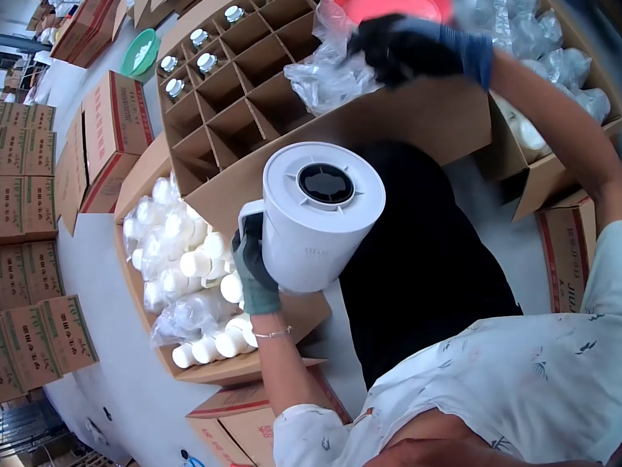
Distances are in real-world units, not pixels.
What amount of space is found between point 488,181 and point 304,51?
622mm

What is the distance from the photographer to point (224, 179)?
1.534 ft

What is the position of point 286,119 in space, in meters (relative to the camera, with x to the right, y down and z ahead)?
(-0.050, -0.246, 0.524)

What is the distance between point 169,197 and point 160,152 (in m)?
0.212

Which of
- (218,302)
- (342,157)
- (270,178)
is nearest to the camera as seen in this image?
(270,178)

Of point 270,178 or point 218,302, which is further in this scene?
point 218,302

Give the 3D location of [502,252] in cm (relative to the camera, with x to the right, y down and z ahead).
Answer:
(54.7, 5.4, 59.4)

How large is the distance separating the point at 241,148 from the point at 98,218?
5.689 feet

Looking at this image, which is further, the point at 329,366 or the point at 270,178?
the point at 329,366

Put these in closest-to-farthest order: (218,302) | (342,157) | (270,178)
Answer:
(270,178)
(342,157)
(218,302)

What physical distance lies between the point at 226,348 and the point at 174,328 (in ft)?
0.728

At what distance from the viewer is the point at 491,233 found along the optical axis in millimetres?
619

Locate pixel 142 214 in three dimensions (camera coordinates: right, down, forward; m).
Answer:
(-0.597, -0.069, 0.789)

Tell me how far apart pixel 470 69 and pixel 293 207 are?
0.740ft

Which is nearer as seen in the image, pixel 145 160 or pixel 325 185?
pixel 325 185

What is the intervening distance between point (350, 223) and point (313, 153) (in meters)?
0.097

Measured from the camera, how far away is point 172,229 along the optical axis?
2.411 ft

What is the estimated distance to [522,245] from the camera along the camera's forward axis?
589 millimetres

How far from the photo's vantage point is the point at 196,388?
1568mm

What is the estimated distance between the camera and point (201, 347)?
0.741 m

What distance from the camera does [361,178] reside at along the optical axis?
27.7 centimetres

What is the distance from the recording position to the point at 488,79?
171 mm

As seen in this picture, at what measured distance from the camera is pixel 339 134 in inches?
17.24
